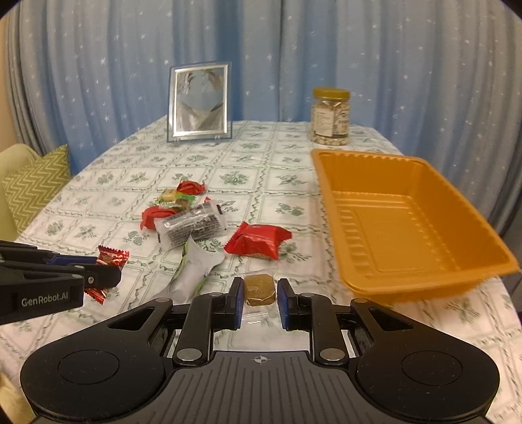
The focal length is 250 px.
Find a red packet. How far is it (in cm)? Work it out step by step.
Pixel: (256, 240)
Opposite edges: (255, 256), (260, 224)
Apparent span = √((260 - 255)² + (256 - 224)²) = 32 px
Real span ≈ 3.5 cm
Distance = focal length × real span / apparent span = 250 × 3.5 / 32 = 27.3 cm
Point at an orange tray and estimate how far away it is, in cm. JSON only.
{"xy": [408, 237], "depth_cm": 28.9}
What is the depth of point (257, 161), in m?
0.472
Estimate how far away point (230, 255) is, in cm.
27.5
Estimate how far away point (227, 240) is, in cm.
29.8
